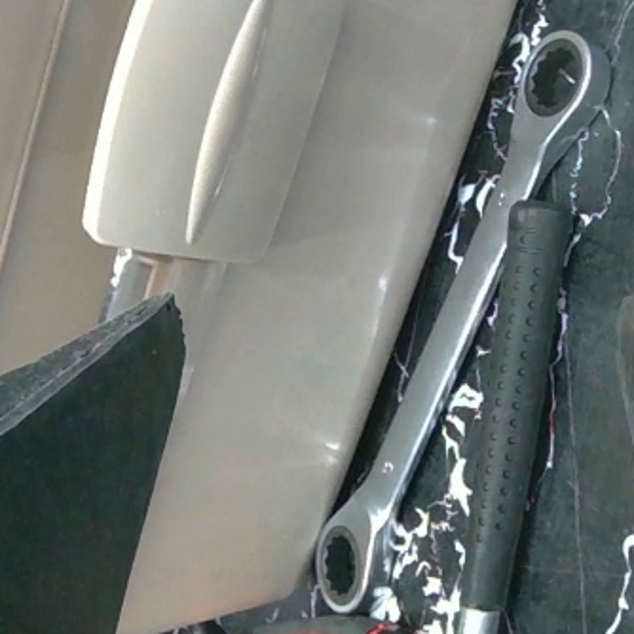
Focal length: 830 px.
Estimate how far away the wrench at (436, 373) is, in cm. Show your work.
Physical size: about 22.8 cm
Endpoints: (332, 608), (584, 42)
Apparent size = sqrt((584 - 332)^2 + (608 - 42)^2) = 620 px
Distance = focal length * physical size / apparent size = 830 * 22.8 / 620 = 30.5 cm
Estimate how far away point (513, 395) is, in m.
0.254
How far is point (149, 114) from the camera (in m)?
0.215
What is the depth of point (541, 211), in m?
0.258
